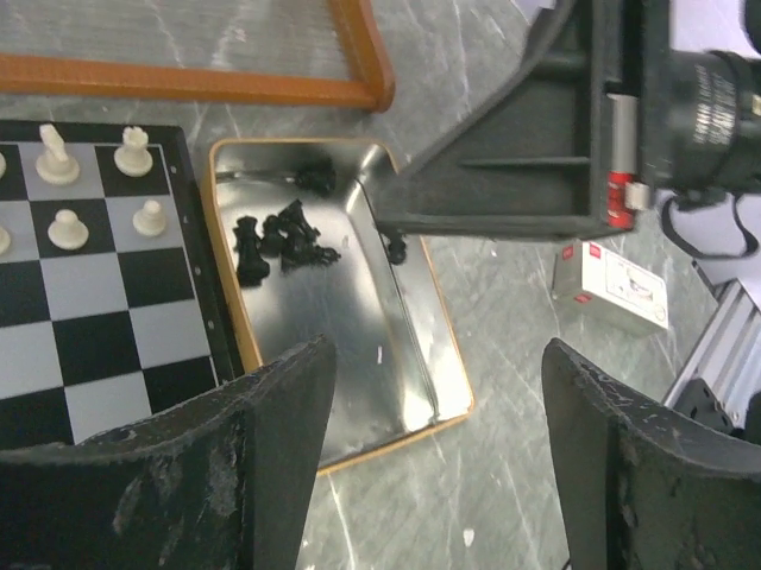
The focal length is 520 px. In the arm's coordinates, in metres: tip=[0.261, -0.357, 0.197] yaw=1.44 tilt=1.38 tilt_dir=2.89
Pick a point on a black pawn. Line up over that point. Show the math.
Black pawn: pixel (253, 267)
Going straight down, the gripper lands at: (274, 438)
Error right in the image: about -0.031 m
Error up in the image: about 0.095 m
Image right, in the arm's axes = (cos(yaw), sin(yaw)) = (cos(1.44), sin(1.44)) = (0.130, 0.991)
Image up, in the arm's axes = (-sin(yaw), cos(yaw)) = (-0.991, 0.130)
Move = error right * image right + error up * image up = -0.031 * (0.130, 0.991) + 0.095 * (-0.991, 0.130) = (-0.098, -0.018) m
New position = tip + move = (0.261, -0.357) + (-0.098, -0.018) = (0.163, -0.375) m
Distance to move = sqrt((-0.098)^2 + (-0.018)^2) = 0.100 m
Lined up before the move (within 0.02 m)? 0.100 >= 0.02, so no
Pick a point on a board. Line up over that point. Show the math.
Board: pixel (96, 337)
Going straight down, the gripper lands at: (274, 438)
Error right in the image: about -0.095 m
Error up in the image: about 0.037 m
Image right, in the arm's axes = (cos(yaw), sin(yaw)) = (cos(1.44), sin(1.44)) = (0.130, 0.991)
Image up, in the arm's axes = (-sin(yaw), cos(yaw)) = (-0.991, 0.130)
Move = error right * image right + error up * image up = -0.095 * (0.130, 0.991) + 0.037 * (-0.991, 0.130) = (-0.049, -0.089) m
New position = tip + move = (0.261, -0.357) + (-0.049, -0.089) = (0.212, -0.446) m
Distance to move = sqrt((-0.049)^2 + (-0.089)^2) = 0.102 m
Lined up before the move (within 0.02 m)? 0.102 >= 0.02, so no
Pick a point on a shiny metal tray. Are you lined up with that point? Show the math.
Shiny metal tray: pixel (363, 302)
Going straight down, the gripper lands at: (274, 438)
Error right in the image: about 0.045 m
Error up in the image: about 0.097 m
Image right, in the arm's axes = (cos(yaw), sin(yaw)) = (cos(1.44), sin(1.44)) = (0.130, 0.991)
Image up, in the arm's axes = (-sin(yaw), cos(yaw)) = (-0.991, 0.130)
Move = error right * image right + error up * image up = 0.045 * (0.130, 0.991) + 0.097 * (-0.991, 0.130) = (-0.090, 0.057) m
New position = tip + move = (0.261, -0.357) + (-0.090, 0.057) = (0.171, -0.300) m
Distance to move = sqrt((-0.090)^2 + 0.057^2) = 0.107 m
Lined up (within 0.02 m)? 0.107 >= 0.02, so no
